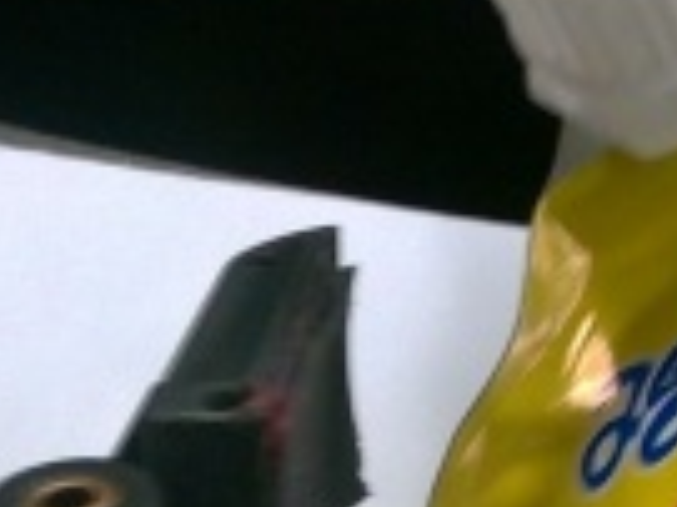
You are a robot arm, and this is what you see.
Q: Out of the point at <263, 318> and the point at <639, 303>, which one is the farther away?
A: point at <639, 303>
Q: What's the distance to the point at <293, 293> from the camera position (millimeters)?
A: 95
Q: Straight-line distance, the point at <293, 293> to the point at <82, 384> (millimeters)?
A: 215
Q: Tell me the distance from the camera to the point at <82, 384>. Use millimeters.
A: 298
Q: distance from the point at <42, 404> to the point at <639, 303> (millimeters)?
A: 211
